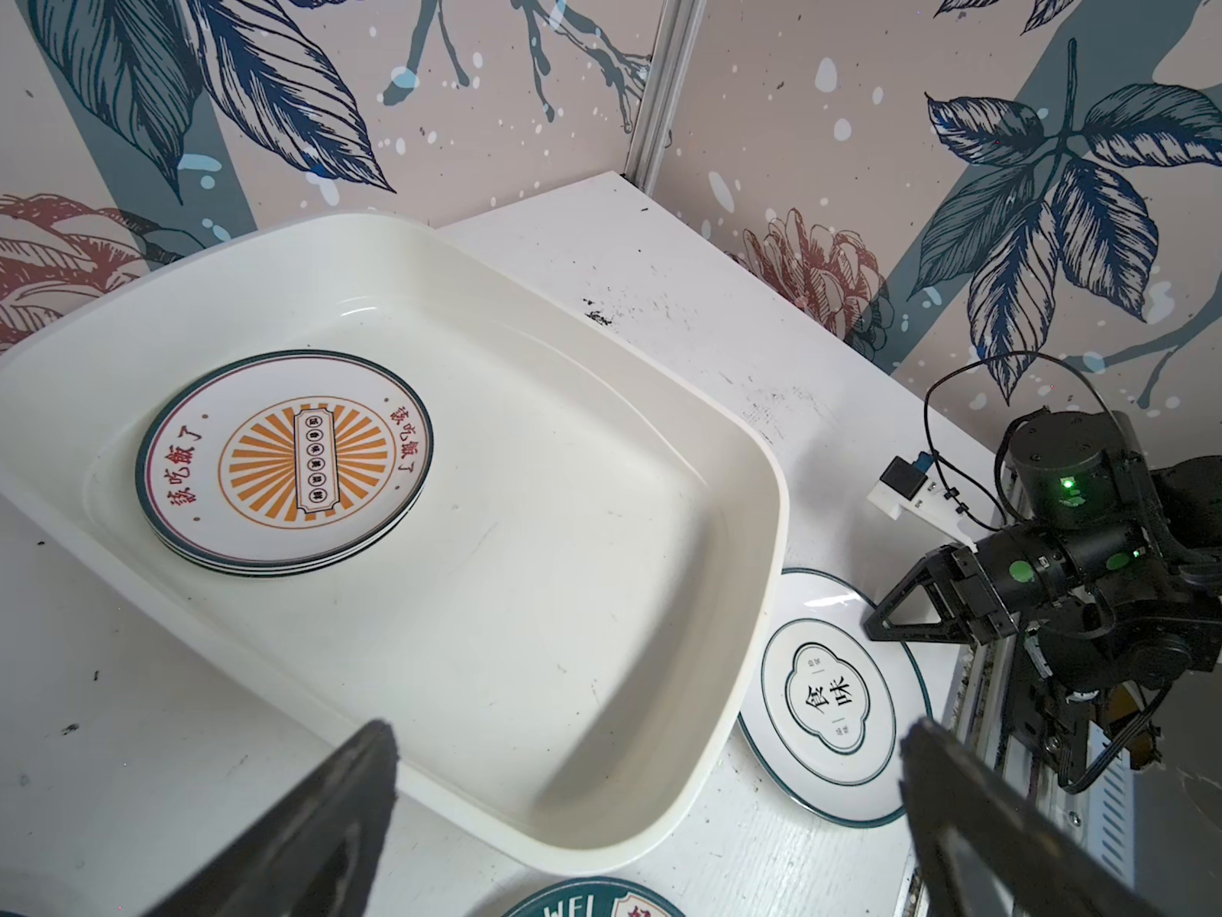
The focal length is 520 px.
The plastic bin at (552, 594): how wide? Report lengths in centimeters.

Approx. 33.2 cm.

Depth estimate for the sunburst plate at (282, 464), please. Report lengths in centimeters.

Approx. 37.9 cm.

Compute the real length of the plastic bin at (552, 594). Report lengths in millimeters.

Approx. 466 mm.

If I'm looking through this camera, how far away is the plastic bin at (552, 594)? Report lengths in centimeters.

Approx. 39.7 cm.

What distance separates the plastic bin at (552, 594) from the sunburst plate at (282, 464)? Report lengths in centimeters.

Approx. 21.7 cm.

